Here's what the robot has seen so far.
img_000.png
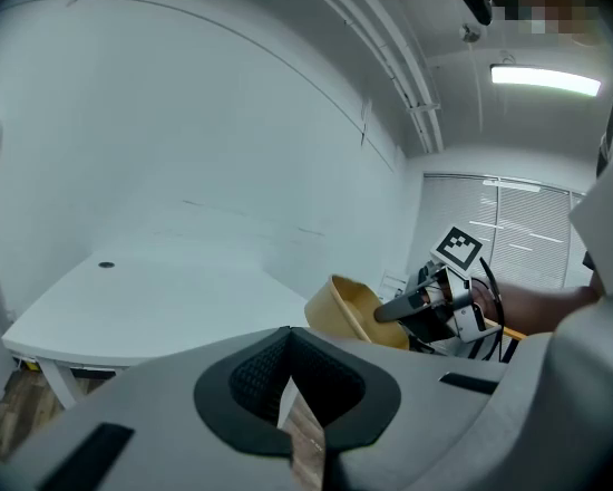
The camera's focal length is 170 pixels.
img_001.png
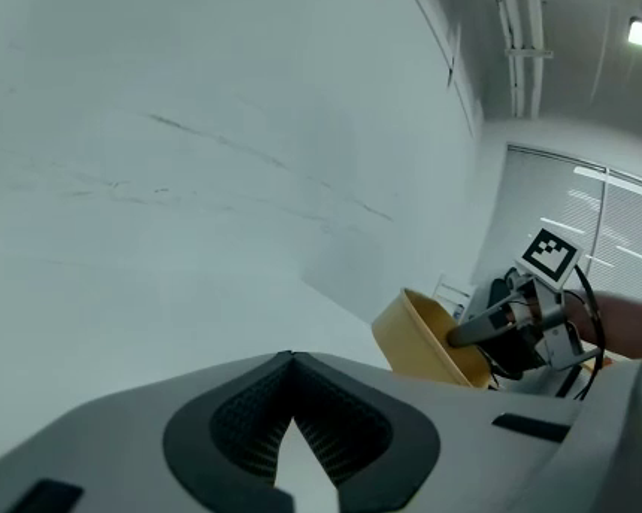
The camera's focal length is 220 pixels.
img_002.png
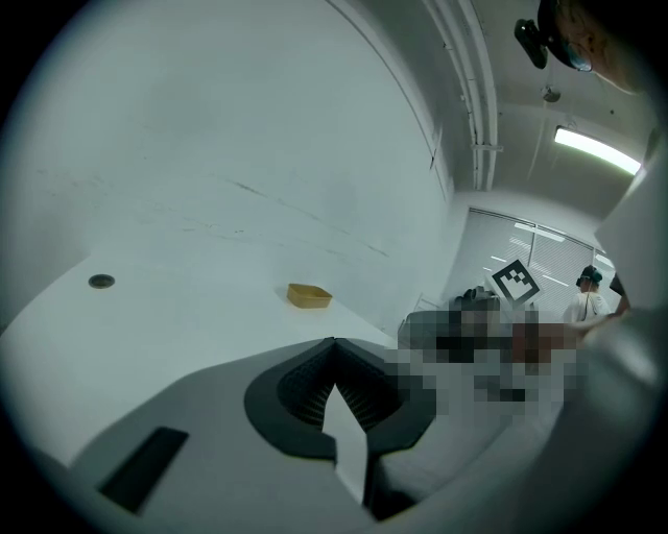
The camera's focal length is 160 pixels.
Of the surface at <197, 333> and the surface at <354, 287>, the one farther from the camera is the surface at <354, 287>.
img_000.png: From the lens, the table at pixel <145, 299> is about 35.7cm away.
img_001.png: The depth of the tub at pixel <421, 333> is 16.7cm.
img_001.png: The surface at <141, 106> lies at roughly 28.8cm from the camera.
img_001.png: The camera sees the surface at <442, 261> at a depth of 229.4cm.
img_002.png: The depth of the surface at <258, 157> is 40.4cm.
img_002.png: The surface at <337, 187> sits 64.8cm from the camera.
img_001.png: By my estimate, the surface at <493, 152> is 221.0cm from the camera.
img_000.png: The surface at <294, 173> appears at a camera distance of 109.3cm.
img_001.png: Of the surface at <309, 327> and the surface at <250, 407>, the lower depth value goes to the surface at <250, 407>.
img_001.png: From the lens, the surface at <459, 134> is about 159.1cm away.
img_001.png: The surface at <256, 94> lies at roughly 43.9cm from the camera.
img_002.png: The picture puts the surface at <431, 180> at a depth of 140.3cm.
